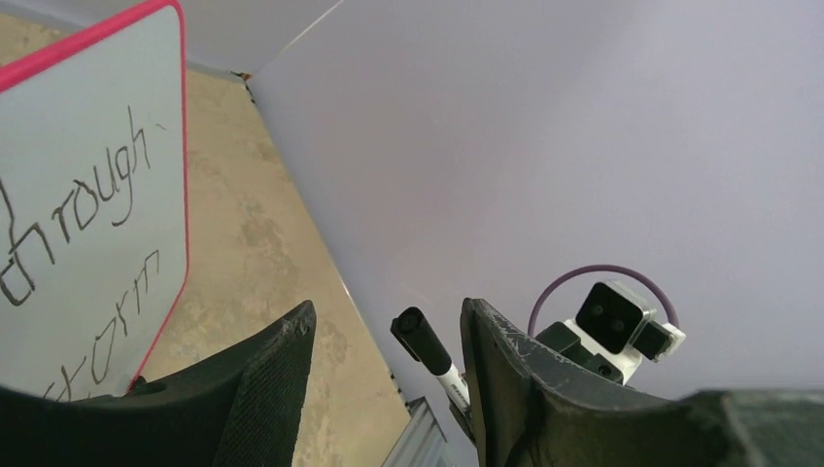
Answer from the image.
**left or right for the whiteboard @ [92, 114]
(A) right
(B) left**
B

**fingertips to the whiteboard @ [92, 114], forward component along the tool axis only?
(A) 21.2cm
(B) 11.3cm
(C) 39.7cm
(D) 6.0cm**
B

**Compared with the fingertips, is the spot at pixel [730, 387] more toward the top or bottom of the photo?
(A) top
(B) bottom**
B

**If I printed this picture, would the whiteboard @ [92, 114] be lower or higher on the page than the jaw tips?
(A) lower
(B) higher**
B

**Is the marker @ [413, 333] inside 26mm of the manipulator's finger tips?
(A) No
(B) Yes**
B

